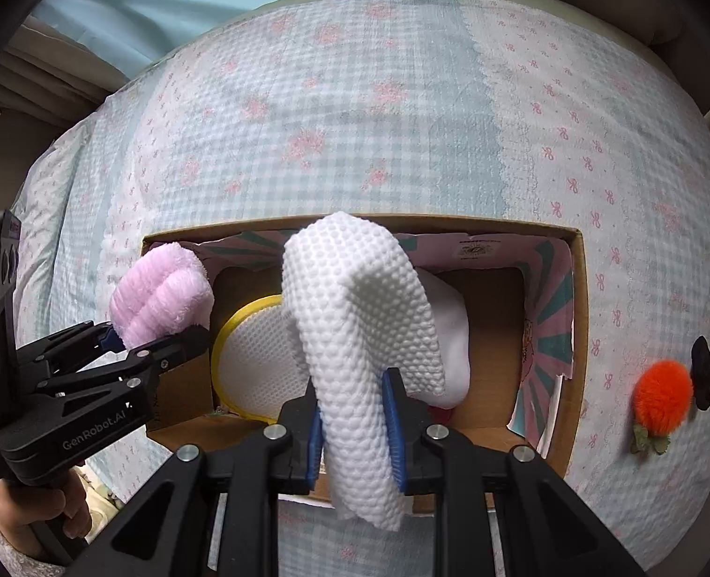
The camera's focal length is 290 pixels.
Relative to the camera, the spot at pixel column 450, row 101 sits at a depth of 24.4 cm.
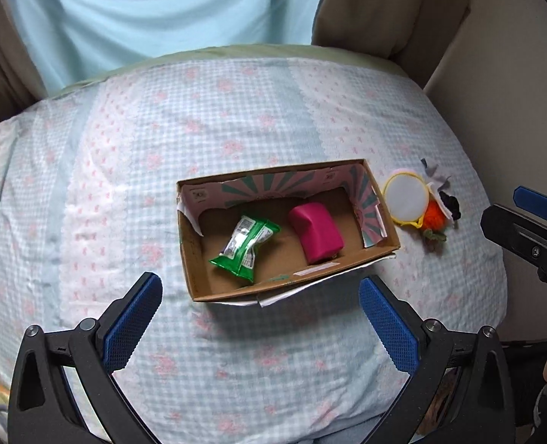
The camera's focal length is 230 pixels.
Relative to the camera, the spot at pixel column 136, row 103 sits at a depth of 48.6 cm.
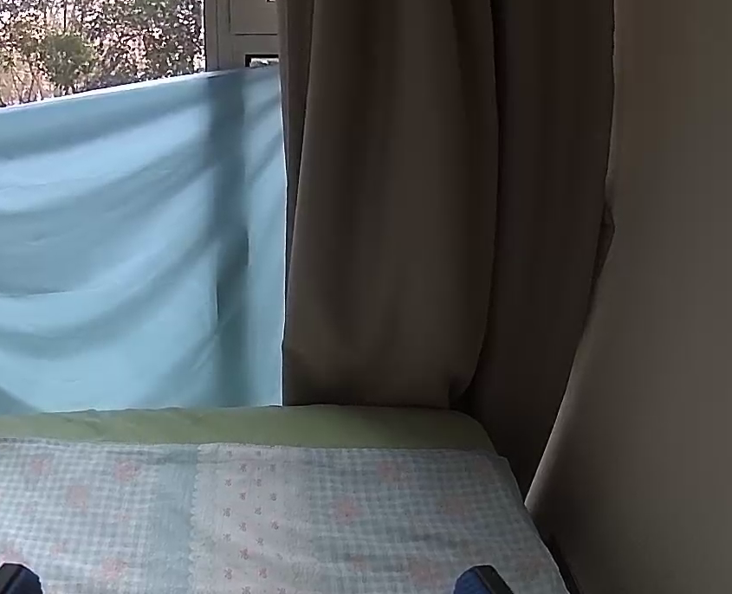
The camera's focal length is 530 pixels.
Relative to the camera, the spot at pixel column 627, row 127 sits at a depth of 81.9 cm.
